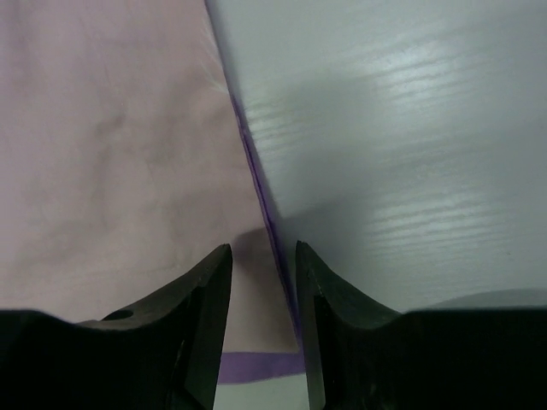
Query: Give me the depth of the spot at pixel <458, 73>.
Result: 12.2 cm
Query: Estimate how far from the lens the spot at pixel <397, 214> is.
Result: 13.9 cm
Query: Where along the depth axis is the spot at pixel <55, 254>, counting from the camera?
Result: 17.2 cm
